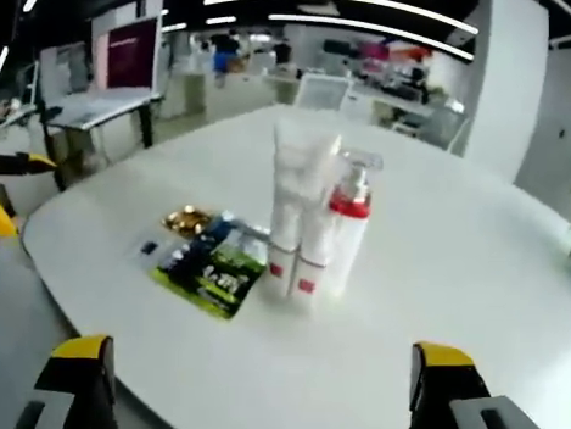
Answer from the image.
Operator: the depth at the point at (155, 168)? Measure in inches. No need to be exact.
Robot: ~20 in
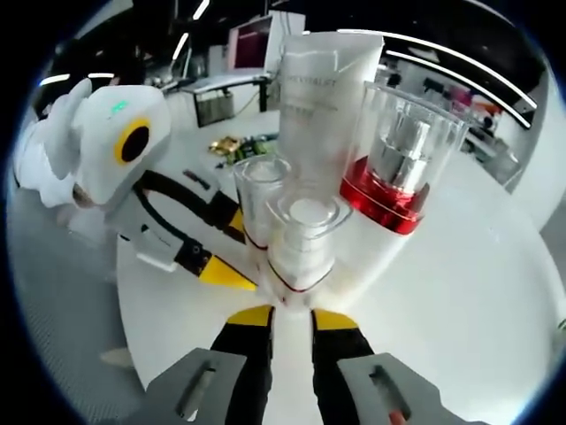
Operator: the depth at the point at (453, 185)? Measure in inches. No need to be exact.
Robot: ~13 in
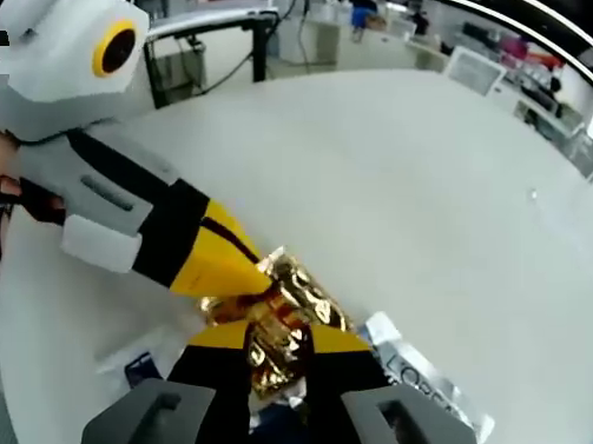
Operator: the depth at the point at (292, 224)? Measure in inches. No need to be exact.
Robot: ~7 in
